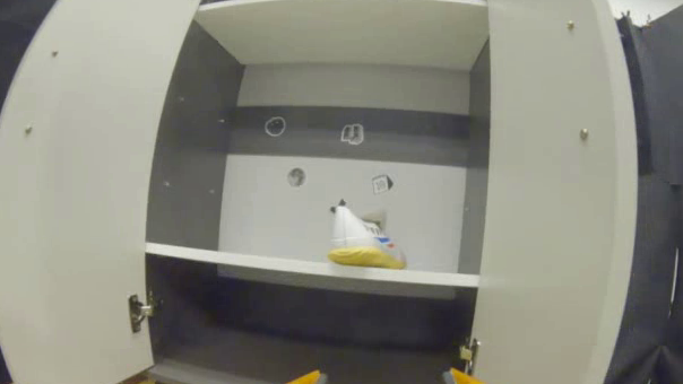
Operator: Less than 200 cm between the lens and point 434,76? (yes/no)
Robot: Yes
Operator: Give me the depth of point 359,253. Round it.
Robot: 41 cm
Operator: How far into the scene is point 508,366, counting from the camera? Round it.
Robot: 25 cm
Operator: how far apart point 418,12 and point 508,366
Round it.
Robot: 57 cm
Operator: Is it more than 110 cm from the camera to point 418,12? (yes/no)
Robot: No
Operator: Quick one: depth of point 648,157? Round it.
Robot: 80 cm
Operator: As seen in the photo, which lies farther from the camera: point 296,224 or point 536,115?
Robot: Point 296,224
